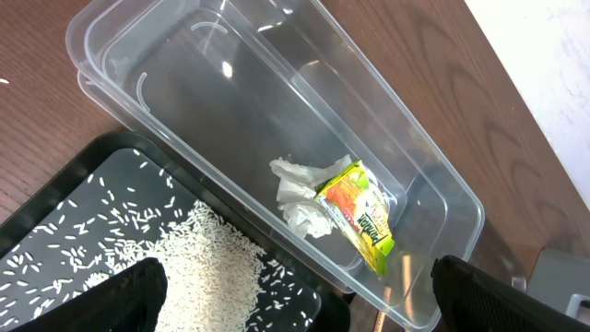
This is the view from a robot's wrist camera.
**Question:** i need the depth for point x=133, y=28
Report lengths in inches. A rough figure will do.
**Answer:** 9 inches, roughly.

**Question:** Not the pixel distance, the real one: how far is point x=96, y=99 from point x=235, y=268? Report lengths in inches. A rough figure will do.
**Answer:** Straight line: 7 inches.

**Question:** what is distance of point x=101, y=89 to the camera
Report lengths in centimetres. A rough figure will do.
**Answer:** Looks like 22 centimetres.

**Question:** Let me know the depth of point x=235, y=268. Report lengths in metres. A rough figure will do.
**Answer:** It's 0.27 metres away.

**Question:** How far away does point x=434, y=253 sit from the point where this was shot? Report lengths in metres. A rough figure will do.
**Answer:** 0.29 metres or so.

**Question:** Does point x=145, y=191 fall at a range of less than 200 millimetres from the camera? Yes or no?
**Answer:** no

